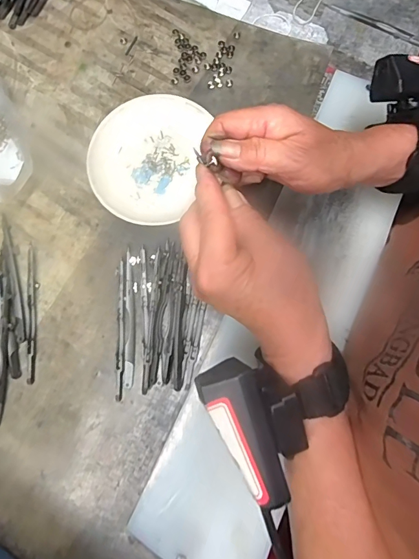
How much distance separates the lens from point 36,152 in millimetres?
365

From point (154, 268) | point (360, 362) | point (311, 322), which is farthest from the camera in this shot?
point (154, 268)

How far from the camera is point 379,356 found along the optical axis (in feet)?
0.900

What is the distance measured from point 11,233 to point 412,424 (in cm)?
32.2

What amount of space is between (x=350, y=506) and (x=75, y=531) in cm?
19.7

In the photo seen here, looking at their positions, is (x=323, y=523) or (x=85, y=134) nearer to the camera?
(x=323, y=523)

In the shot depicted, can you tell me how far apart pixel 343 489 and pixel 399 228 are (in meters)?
0.187

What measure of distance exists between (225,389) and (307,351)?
0.052 metres

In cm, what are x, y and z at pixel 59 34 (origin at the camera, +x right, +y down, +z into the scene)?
(-15.5, -25.3, 37.6)

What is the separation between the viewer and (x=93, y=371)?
1.147 feet

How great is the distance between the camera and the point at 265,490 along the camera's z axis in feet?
0.798

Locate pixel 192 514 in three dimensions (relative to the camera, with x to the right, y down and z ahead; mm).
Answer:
(-12, 151, 328)

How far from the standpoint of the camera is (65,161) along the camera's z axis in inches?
14.39

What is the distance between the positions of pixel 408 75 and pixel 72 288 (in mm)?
304

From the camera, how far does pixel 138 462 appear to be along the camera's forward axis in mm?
341

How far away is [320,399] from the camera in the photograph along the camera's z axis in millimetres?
254

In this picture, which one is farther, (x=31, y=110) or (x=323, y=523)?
(x=31, y=110)

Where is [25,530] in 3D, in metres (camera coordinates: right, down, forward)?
(-0.131, 0.167, 0.341)

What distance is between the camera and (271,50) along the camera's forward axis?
0.368m

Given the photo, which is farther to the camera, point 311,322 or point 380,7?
point 380,7

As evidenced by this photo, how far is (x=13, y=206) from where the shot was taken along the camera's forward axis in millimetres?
361

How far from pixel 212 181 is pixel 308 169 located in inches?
2.43

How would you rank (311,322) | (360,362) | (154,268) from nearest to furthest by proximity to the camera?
(311,322) → (360,362) → (154,268)
